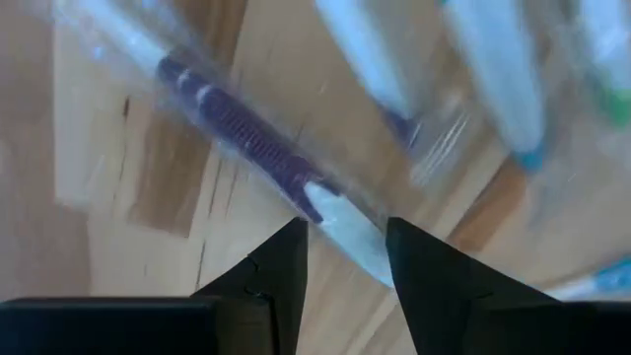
### The purple toothbrush near (238,129) is less than 7 cm from camera, true? Reply YES or NO.
NO.

### The spot at (52,109) is less than 6 cm from camera, true? Reply YES or NO.
NO.

### The spot at (285,229) is less than 20 cm from camera, true? Reply YES or NO.
YES.

